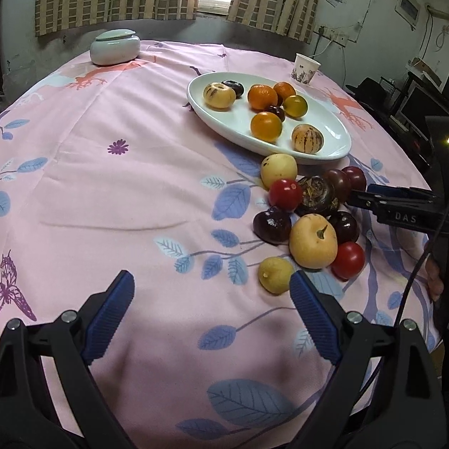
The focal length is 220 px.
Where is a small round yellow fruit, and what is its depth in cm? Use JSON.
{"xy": [275, 271], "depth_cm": 14.1}
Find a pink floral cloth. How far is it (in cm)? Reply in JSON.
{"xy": [101, 175], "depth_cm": 19.4}
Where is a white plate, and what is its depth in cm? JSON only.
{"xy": [340, 141], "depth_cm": 27.8}
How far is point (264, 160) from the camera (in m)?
0.204
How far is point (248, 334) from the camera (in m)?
0.124
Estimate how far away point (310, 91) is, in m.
0.464
